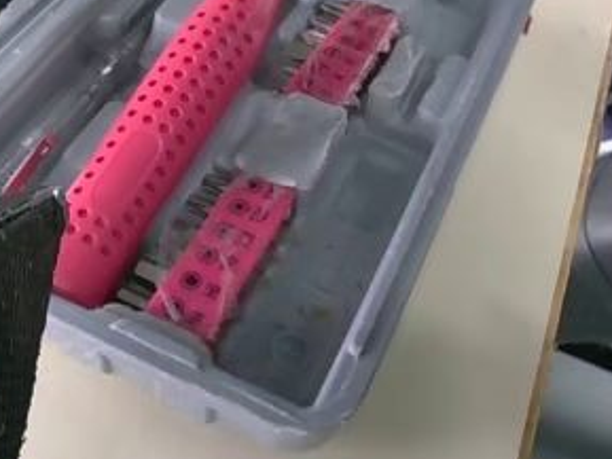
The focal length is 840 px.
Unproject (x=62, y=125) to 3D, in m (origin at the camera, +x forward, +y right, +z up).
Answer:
(0.216, -0.065, 0.028)

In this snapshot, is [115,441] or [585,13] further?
[585,13]

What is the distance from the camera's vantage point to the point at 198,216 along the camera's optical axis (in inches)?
8.00

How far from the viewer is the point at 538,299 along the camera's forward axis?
22.8cm

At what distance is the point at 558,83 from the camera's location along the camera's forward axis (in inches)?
10.86

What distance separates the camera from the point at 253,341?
0.196 meters

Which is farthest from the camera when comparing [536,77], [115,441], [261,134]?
[536,77]

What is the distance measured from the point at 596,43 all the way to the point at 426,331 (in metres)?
0.139

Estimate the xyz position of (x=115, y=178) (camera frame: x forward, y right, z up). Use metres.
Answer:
(0.193, -0.045, 0.012)

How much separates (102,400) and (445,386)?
0.267 ft

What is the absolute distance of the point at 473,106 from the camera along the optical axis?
23.6cm

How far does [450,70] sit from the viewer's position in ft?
0.808

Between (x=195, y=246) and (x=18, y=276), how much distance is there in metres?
0.110

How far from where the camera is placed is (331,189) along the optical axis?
0.223 m

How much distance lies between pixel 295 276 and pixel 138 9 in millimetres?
96

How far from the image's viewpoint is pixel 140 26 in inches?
9.52

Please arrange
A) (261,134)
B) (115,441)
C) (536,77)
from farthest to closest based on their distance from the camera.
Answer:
(536,77) > (261,134) > (115,441)

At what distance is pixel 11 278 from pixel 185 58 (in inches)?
5.47

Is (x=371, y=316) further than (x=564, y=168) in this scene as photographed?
No

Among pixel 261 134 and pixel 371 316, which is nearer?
pixel 371 316

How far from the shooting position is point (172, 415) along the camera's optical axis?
0.186m

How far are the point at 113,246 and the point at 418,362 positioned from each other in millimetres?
79

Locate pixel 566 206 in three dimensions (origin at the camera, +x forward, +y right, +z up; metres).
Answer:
(0.248, 0.076, 0.007)
